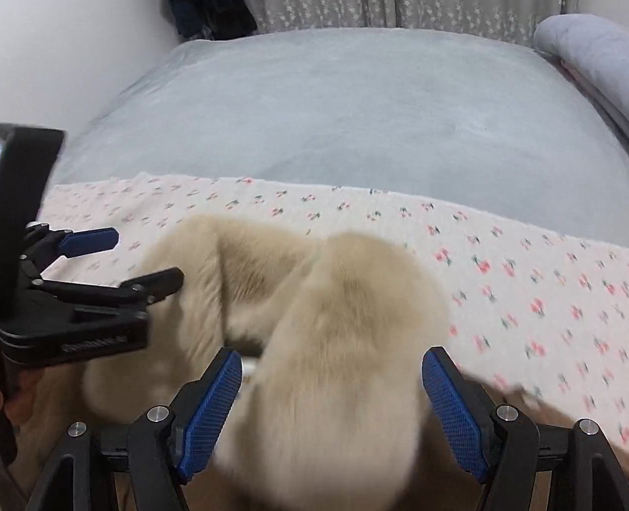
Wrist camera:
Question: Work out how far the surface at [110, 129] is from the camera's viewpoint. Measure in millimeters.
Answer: The depth is 636 millimeters.

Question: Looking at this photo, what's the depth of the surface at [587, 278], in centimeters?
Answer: It's about 21.6 centimeters away.

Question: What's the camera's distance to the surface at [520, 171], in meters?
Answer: About 0.322 meters from the camera.

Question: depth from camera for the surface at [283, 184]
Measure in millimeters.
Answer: Roughly 358 millimeters from the viewpoint.

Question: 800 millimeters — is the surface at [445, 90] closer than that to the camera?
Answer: yes

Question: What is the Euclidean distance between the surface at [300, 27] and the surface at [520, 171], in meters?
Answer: roughly 1.769 meters

